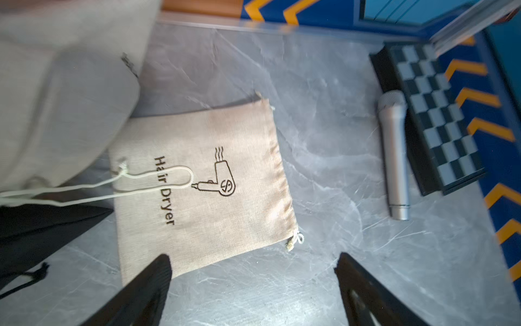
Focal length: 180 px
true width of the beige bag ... 238mm
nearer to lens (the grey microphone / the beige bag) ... The beige bag
